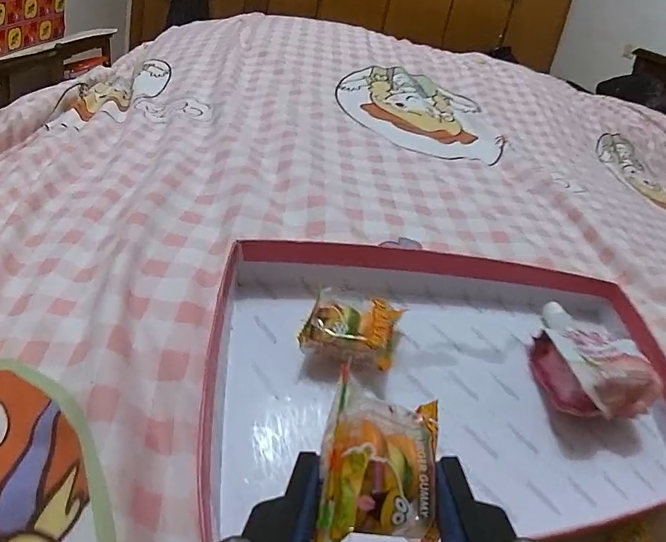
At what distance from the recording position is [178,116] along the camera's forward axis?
1.666ft

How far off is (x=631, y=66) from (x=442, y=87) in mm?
1879

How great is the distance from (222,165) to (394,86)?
0.450m

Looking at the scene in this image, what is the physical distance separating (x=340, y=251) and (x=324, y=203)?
0.384 ft

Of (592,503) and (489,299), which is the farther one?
(489,299)

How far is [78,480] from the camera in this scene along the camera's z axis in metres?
0.138

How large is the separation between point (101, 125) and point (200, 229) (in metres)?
0.305

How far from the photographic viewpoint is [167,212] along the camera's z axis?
0.309 m

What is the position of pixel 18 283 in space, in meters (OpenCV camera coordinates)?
(-0.210, -0.004, 0.234)

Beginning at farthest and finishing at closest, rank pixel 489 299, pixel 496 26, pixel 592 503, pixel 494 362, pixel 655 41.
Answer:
pixel 496 26 → pixel 655 41 → pixel 489 299 → pixel 494 362 → pixel 592 503

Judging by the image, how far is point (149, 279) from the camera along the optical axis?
0.245 m

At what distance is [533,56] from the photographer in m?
2.523

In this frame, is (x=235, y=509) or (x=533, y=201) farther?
(x=533, y=201)

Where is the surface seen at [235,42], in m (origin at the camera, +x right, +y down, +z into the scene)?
(-0.190, -0.444, 0.734)

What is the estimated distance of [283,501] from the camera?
3.39 inches

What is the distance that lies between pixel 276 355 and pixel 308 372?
0.019 m

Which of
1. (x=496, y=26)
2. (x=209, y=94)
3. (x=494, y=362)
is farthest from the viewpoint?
(x=496, y=26)

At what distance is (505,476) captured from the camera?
0.182 metres

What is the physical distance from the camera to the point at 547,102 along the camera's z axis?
0.822m

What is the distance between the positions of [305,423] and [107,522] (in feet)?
0.328

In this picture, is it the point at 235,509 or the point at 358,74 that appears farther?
the point at 358,74

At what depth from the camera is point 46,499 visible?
0.134 metres

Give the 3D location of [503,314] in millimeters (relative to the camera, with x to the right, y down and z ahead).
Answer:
(114, 26, 273)
